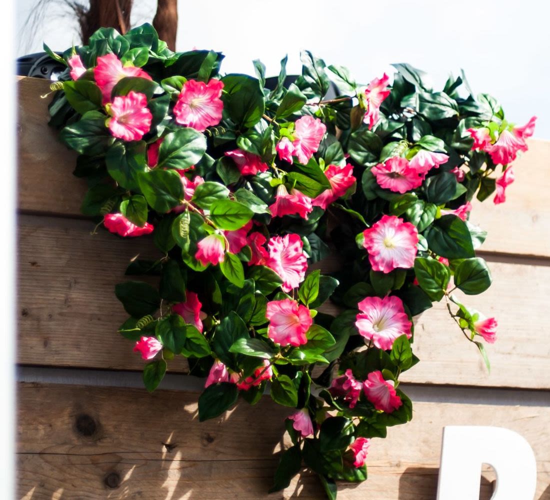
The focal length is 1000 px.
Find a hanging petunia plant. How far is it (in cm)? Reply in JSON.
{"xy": [284, 219], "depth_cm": 134.7}
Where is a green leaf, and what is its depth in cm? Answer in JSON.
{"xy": [228, 336], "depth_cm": 124.1}
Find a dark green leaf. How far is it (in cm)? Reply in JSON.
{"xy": [137, 298], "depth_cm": 128.6}
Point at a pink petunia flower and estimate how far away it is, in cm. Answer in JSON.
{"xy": [391, 243], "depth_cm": 131.7}
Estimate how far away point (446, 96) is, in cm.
140.7
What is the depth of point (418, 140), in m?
1.377
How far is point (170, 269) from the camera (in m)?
1.260
